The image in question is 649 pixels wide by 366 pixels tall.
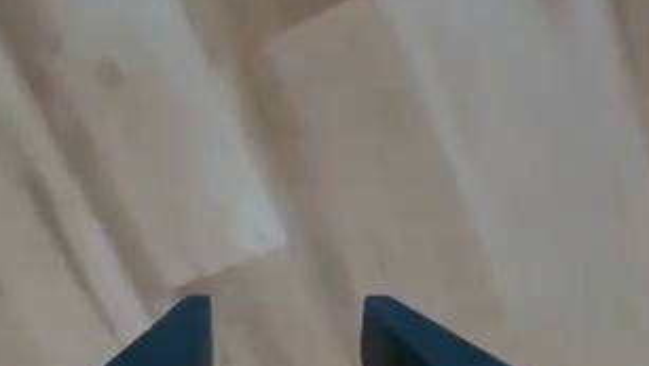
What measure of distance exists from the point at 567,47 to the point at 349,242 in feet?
0.224

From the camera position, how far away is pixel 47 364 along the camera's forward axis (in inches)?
7.20

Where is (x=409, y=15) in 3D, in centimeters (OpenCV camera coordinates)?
(1.9, -3.8, 16.3)

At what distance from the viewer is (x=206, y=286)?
0.588ft

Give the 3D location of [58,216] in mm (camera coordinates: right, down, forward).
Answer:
(-70, 9, 171)

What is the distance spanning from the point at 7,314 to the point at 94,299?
0.083 feet

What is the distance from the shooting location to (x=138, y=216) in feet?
0.566

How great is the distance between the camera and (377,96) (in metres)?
0.168

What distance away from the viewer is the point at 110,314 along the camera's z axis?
18.0cm

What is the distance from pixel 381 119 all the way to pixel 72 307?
9.6 centimetres

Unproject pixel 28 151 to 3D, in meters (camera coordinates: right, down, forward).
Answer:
(-0.075, -0.008, 0.166)

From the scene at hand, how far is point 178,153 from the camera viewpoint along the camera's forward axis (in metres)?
0.169

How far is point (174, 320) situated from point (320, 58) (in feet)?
0.293

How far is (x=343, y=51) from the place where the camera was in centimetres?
16.4

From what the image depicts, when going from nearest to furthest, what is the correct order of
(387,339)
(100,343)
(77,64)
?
(387,339) < (77,64) < (100,343)

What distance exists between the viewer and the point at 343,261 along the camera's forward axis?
0.179m

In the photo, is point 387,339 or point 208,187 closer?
point 387,339

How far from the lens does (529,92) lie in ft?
0.557

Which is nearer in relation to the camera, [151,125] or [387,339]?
[387,339]

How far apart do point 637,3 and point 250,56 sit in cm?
8.8

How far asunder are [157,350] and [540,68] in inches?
4.79

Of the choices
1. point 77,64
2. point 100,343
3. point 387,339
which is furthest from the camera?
point 100,343

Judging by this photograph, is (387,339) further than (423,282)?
No
